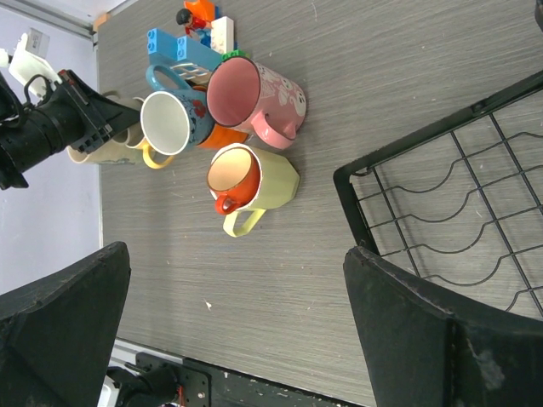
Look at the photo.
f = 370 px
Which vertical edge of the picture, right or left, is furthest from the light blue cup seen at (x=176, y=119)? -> right
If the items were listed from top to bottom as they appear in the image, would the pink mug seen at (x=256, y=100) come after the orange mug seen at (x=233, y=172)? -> no
